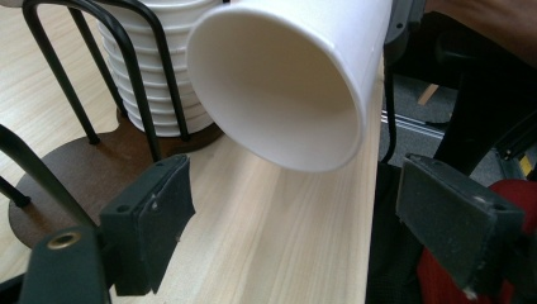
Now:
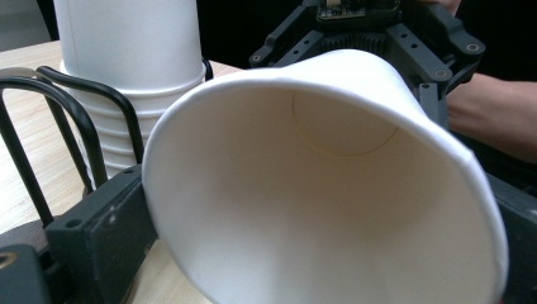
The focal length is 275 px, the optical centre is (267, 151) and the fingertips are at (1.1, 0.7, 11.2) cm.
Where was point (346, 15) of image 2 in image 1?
out of view
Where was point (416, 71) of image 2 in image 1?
out of view
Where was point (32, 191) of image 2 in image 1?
[76, 110]
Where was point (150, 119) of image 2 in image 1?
[176, 35]
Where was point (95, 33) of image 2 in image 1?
out of view
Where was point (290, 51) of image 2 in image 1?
out of view
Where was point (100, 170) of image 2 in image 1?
[140, 89]
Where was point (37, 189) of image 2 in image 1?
[80, 108]
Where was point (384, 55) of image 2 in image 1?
out of view
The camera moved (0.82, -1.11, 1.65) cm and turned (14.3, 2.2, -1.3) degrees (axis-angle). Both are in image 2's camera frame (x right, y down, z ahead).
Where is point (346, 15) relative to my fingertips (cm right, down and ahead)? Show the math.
Same point in image 1: out of view, so can't triangulate
Estimated depth ≈ 15.7 cm
Right of the camera = (x − centre x) × depth / focal length = (346 − 267) × 15.7 / 275 = 4.5 cm
Down from the camera = (y − centre y) × depth / focal length = (15 − 151) × 15.7 / 275 = -7.8 cm
From the fingertips = (right, down, depth) − fingertips = (4.5, -7.8, 15.7) − (1.1, 0.7, 11.2) = (3.4, -8.5, 4.5) cm
Between the fingers? no
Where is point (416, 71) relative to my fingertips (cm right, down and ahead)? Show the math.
Same point in image 1: out of view, so can't triangulate
Estimated depth ≈ 14.3 cm
Right of the camera = (x − centre x) × depth / focal length = (416 − 267) × 14.3 / 275 = 7.7 cm
Down from the camera = (y − centre y) × depth / focal length = (71 − 151) × 14.3 / 275 = -4.2 cm
From the fingertips = (right, down, depth) − fingertips = (7.7, -4.2, 14.3) − (1.1, 0.7, 11.2) = (6.6, -4.9, 3.1) cm
Between the fingers? no
